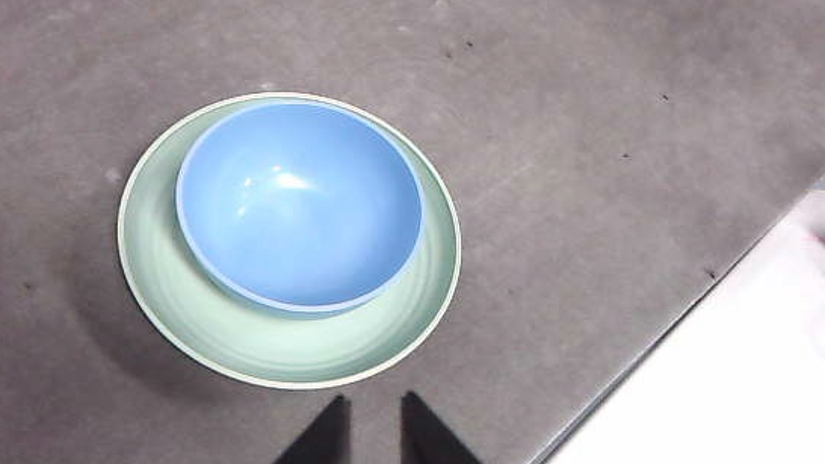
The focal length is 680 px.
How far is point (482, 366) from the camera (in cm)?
41.5
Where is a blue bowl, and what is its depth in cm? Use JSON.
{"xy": [299, 200], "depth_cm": 43.1}
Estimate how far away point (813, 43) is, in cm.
64.1
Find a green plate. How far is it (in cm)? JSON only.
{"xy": [256, 346], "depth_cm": 38.1}
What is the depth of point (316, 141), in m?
0.428
